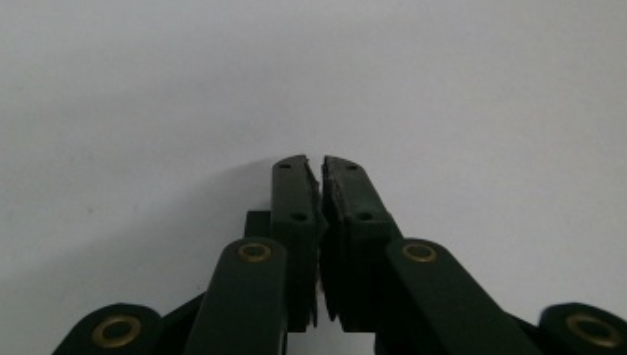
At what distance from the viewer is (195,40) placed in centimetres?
11.6

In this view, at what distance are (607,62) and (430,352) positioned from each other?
165 millimetres

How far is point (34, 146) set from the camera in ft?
0.311

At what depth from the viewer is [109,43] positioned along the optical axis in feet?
0.353

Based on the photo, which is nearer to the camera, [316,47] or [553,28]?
[316,47]

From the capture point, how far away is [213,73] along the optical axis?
0.115 meters

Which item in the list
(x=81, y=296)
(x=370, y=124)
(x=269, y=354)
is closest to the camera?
(x=269, y=354)

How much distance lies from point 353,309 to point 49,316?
0.225ft

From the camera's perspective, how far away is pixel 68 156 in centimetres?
9.7

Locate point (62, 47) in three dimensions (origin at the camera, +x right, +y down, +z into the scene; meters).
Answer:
(-0.067, -0.035, 0.103)

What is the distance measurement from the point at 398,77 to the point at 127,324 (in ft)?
0.358

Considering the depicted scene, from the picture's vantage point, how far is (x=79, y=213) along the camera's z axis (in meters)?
0.094

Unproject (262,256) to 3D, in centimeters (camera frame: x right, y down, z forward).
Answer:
(-0.9, 1.4, 7.1)

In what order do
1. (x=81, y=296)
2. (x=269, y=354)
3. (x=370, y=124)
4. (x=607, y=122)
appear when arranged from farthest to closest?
1. (x=607, y=122)
2. (x=370, y=124)
3. (x=81, y=296)
4. (x=269, y=354)

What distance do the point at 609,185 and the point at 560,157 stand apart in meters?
0.022

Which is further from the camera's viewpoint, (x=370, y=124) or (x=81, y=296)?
(x=370, y=124)

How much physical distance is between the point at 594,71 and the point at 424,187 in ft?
0.314

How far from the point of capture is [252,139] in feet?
0.372

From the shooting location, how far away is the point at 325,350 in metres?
0.104

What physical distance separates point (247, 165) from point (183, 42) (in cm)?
4.1

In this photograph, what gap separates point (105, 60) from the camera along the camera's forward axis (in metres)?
0.106

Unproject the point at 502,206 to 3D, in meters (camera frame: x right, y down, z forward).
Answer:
(0.061, 0.009, 0.134)
